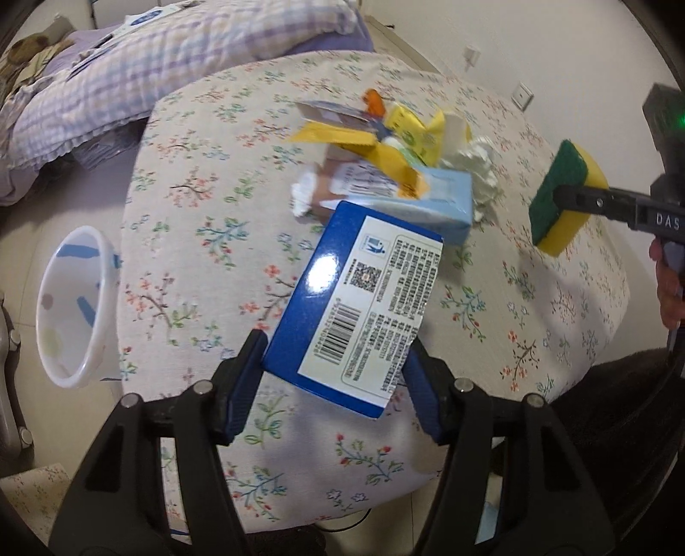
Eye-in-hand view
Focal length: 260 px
[INFO] true distance the point at column 367, row 422 to the point at column 432, row 480: 76 mm
[INFO] the point at column 367, row 422 camera distance: 158 mm
[INFO] sensor-to-point at column 291, row 336 distance: 107 mm
[INFO] the point at column 230, row 283 depth value: 192 mm
[INFO] camera-to-point at column 460, row 61 distance: 863 mm
[INFO] estimated 3D distance, the point at column 291, row 336 to the point at column 230, row 283: 105 mm
[INFO] camera-to-point at column 263, row 246 distance: 207 mm
